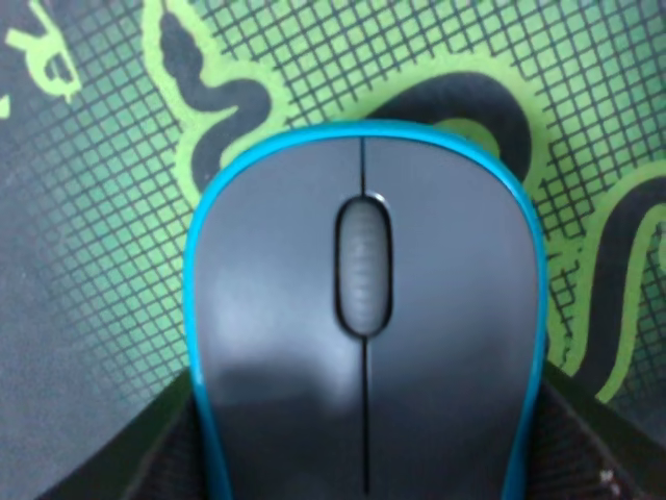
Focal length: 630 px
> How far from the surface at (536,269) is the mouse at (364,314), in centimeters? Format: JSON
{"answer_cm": 2.7}
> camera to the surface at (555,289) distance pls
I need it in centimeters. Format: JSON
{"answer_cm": 14.5}
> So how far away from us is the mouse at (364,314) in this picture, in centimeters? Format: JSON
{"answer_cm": 9.1}
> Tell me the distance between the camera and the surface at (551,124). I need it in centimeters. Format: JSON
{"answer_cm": 13.2}
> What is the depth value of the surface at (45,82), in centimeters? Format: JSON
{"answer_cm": 13.0}
